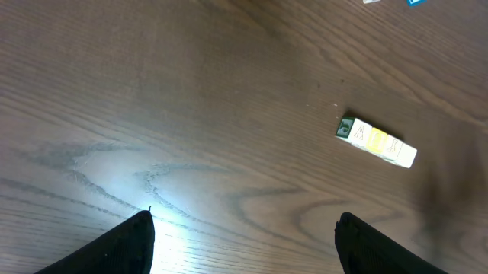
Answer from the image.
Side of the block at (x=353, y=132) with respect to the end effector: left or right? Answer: I'd say right.
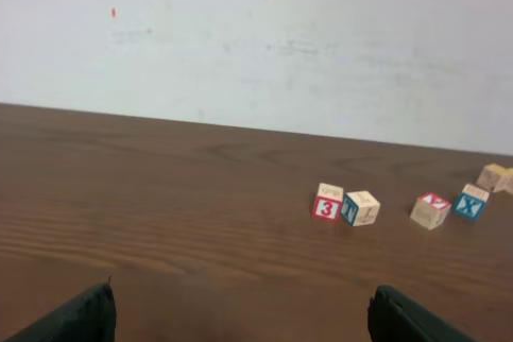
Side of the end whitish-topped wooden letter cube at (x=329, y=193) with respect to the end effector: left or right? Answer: I'd say right.
